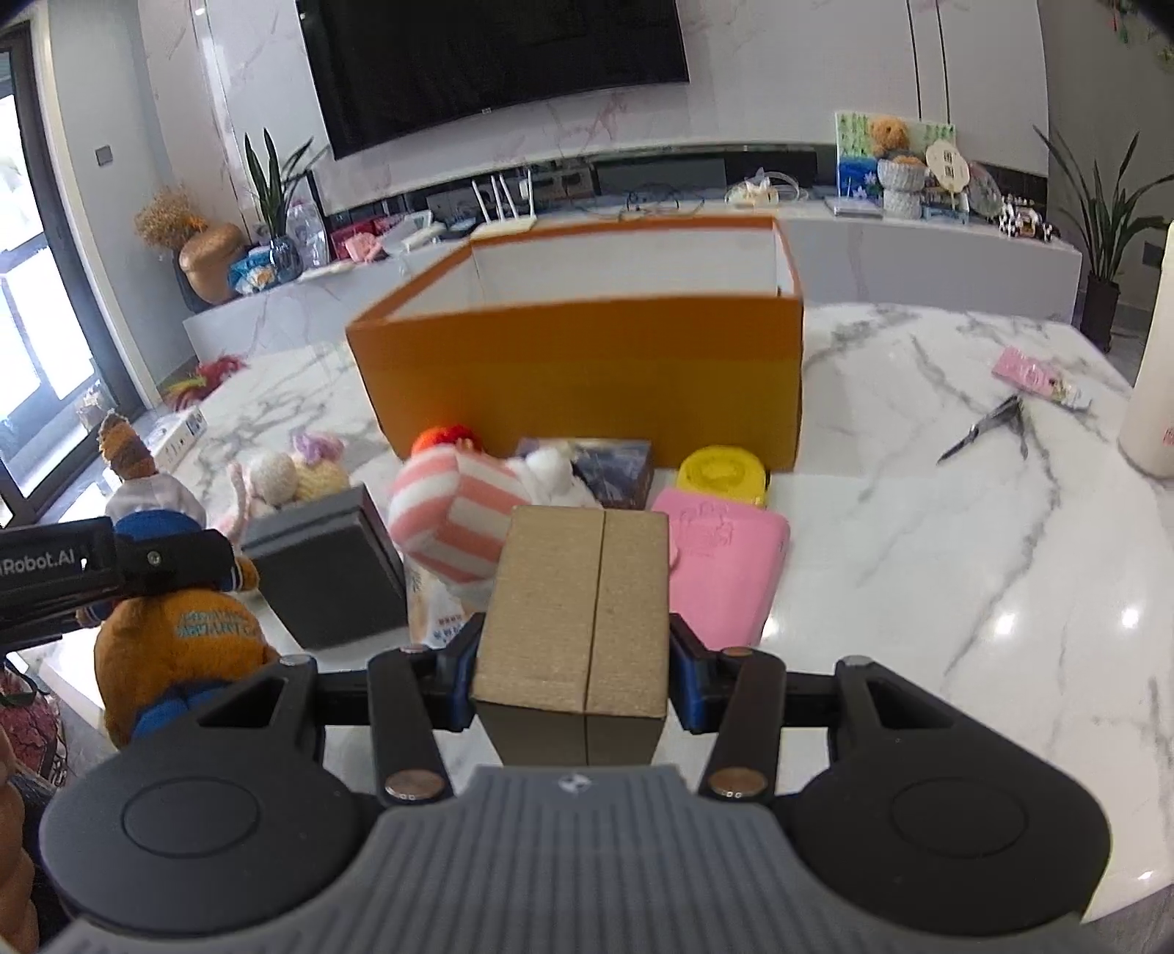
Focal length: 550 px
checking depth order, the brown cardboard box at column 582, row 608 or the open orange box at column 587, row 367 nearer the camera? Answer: the brown cardboard box
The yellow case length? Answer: 0.05 meters
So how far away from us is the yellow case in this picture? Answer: 0.30 meters
